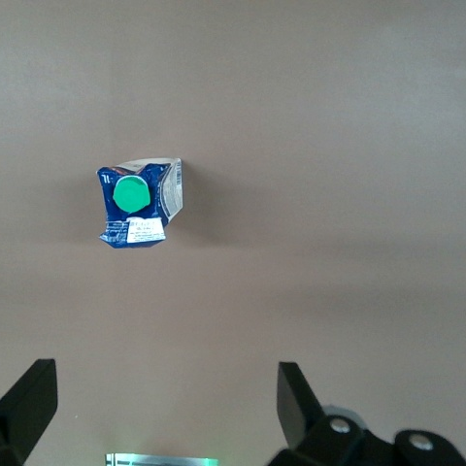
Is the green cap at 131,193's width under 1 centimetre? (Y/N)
N
